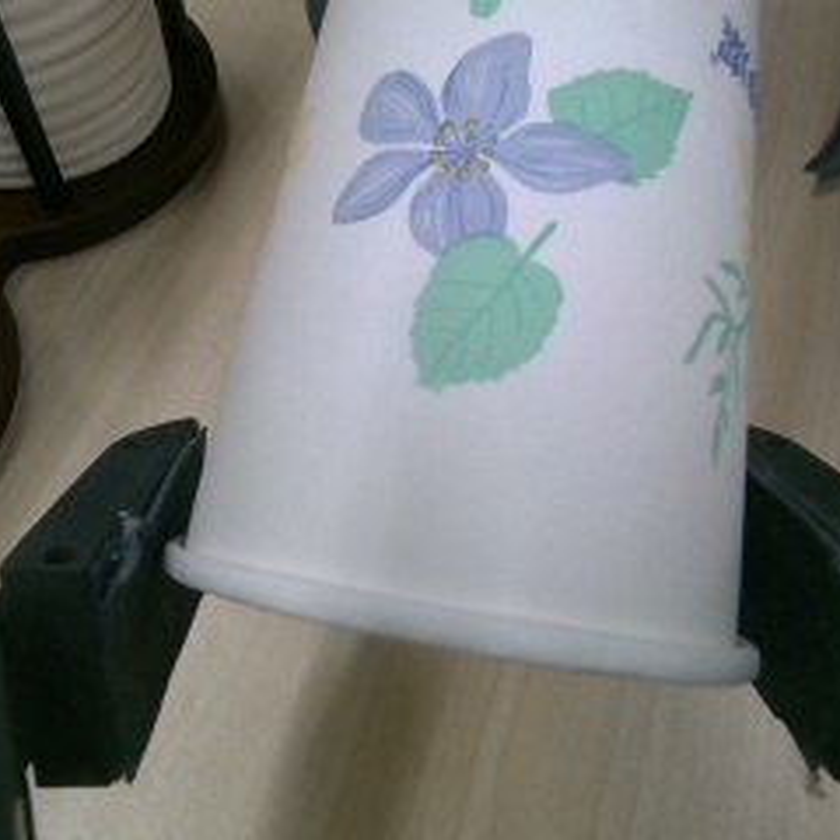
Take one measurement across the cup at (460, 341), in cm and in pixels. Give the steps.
Actual span ≈ 4.7 cm
Edge pixels: (243, 341), (747, 341)
Span in the image = 747 − 243 = 504 px
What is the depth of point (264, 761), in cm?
14.0
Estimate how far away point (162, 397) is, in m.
0.177
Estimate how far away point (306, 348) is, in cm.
6.8
